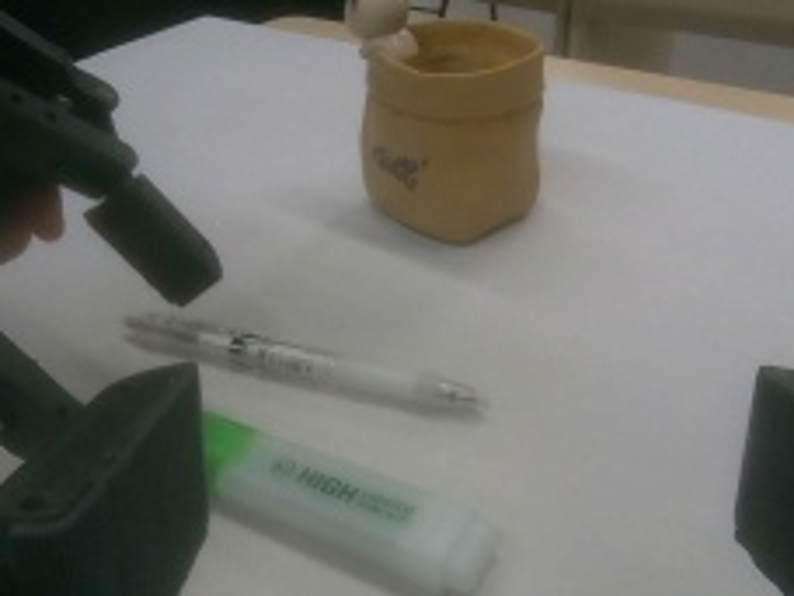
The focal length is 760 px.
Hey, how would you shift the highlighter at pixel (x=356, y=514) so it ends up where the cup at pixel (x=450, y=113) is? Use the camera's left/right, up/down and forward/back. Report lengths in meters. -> Right by 0.032 metres, then up by 0.140 metres, then forward by 0.092 metres
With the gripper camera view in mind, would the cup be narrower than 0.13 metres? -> Yes
